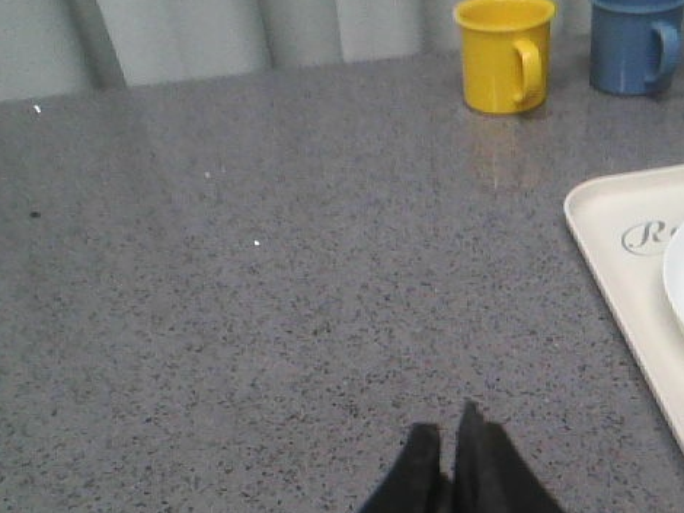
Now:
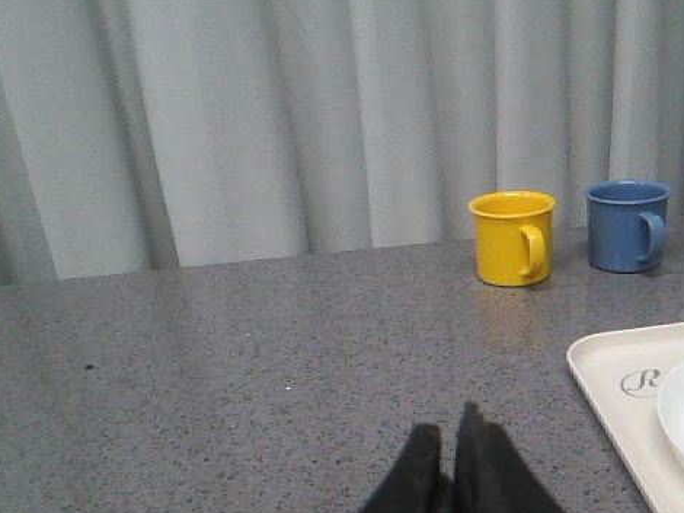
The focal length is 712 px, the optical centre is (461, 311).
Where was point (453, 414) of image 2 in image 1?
[439, 276]
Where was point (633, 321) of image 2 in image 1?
[637, 158]
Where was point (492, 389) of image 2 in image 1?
[481, 245]
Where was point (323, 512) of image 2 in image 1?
[302, 390]
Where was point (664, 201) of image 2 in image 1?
[680, 9]
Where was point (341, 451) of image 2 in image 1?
[317, 319]
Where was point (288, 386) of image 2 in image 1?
[257, 241]
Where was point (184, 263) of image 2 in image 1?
[130, 80]
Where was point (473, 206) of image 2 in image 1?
[459, 13]
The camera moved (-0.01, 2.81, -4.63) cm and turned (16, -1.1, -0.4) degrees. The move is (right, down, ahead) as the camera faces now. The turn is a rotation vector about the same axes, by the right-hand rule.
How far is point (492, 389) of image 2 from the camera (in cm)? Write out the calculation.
Same point in image 1: (481, 245)
Lens distortion: small
Corrected for the turn = (481, 245) rotated by (-16, 1.1, 0.4) degrees = (495, 446)
Shift in y = 446 - 389 = 57 px
Pixels from centre = 446 - 311 = 135 px
Depth = (focal length · move down - pixels from centre · move ahead) / shift = (712 · 2.81 - 135 · (-4.63)) / 57 = (2000.72 - (-625.05)) / 57 = 2625.77 / 57 = 46.1 cm
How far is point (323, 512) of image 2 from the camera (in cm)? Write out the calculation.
Same point in image 1: (302, 390)
Lens distortion: small
Corrected for the turn = (302, 390) rotated by (-16, 1.1, 0.4) degrees = (304, 601)
Shift in y = 601 - 512 = 89 px
Pixels from centre = 601 - 311 = 290 px
Depth = (focal length · move down - pixels from centre · move ahead) / shift = (712 · 2.81 - 290 · (-4.63)) / 89 = (2000.72 - (-1342.7)) / 89 = 3343.42 / 89 = 37.6 cm
